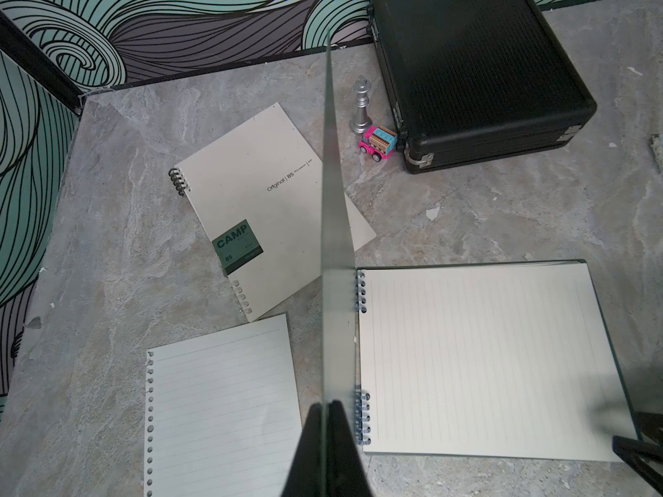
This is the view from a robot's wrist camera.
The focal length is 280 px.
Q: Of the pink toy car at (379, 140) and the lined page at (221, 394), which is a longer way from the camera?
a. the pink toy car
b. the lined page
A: a
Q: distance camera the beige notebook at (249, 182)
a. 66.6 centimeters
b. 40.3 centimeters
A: b
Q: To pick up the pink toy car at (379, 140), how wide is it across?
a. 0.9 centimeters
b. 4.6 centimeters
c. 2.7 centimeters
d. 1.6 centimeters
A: b
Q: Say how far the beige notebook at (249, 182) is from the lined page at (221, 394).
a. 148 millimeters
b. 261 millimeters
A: b
